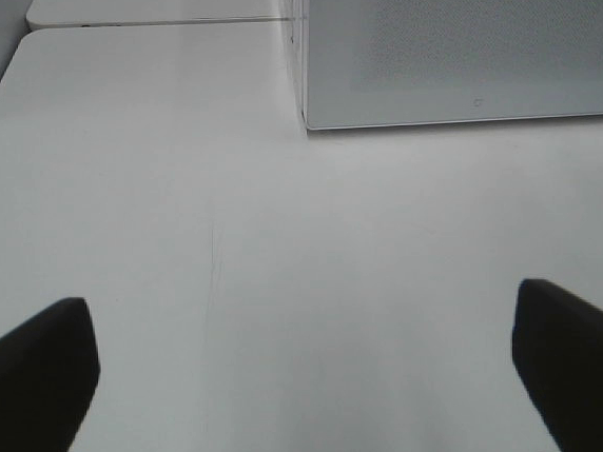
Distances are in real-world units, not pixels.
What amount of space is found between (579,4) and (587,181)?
6.37 inches

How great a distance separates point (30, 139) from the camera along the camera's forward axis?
1.793 ft

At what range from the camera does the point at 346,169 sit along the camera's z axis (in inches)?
20.16

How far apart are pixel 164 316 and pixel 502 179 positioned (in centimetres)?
33.3

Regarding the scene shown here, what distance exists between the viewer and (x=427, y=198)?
486 mm

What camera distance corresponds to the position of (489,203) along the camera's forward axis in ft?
1.58

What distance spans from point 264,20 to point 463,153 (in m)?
0.34

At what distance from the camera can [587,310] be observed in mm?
103

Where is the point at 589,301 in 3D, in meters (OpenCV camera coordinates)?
(0.228, 0.060, 0.416)

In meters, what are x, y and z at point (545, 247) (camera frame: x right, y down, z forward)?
(0.210, 0.018, 0.449)

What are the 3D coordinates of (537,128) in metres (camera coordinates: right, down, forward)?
(0.249, -0.104, 0.545)

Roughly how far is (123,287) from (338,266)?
17.7cm

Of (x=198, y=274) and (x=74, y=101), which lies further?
(x=74, y=101)

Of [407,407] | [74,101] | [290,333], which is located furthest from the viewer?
[74,101]

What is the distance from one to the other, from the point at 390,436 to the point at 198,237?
0.23 meters

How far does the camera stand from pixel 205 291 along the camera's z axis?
16.84 inches

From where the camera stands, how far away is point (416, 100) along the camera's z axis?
511mm

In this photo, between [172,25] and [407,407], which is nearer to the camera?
[407,407]

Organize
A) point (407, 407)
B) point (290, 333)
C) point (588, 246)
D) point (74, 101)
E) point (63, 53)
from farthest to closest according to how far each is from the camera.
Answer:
point (63, 53) > point (74, 101) > point (588, 246) > point (290, 333) > point (407, 407)

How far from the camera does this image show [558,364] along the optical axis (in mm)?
105

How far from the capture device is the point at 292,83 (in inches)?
23.68

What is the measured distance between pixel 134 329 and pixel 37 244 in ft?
0.43
